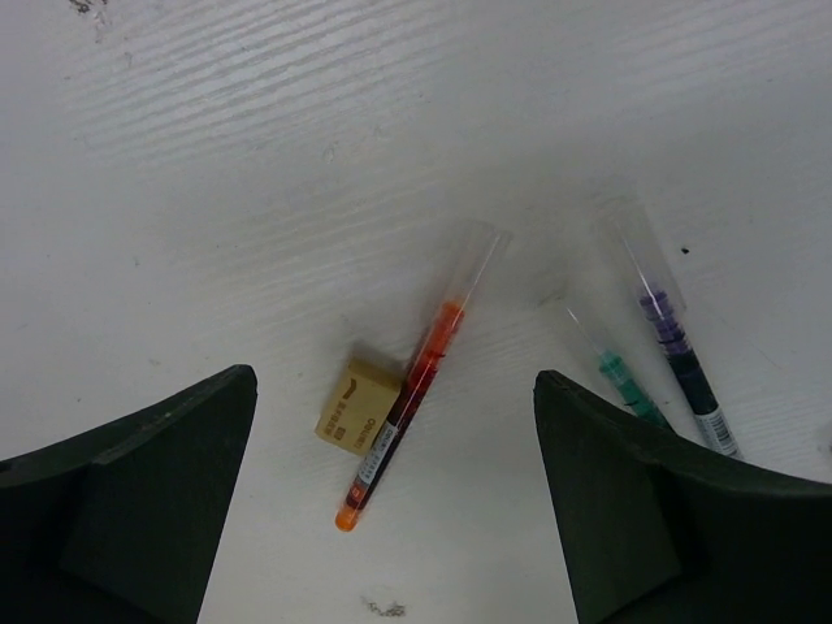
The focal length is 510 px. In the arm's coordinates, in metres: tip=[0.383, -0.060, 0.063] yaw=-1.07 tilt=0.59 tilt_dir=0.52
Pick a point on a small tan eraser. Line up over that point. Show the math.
Small tan eraser: pixel (365, 393)
Spot straight below the gripper: (398, 332)
Gap right in the picture ≈ -0.012 m
Gap up in the picture ≈ -0.021 m
Picture right, in the arm's axes = (cos(yaw), sin(yaw)) = (cos(-1.07), sin(-1.07)) = (0.480, -0.877)
Picture up, in the arm's axes = (-sin(yaw), cos(yaw)) = (0.877, 0.480)
Move = gap right · picture right + gap up · picture up = -0.012 · (0.480, -0.877) + (-0.021) · (0.877, 0.480) = (-0.024, 0.000) m
New position = tip + move = (0.383, -0.060) + (-0.024, 0.000) = (0.359, -0.060) m
Length of the move = √((-0.024)² + 0.000²) = 0.024 m
Lined up before the move (within 0.02 m)? 0.024 ≥ 0.02, so no
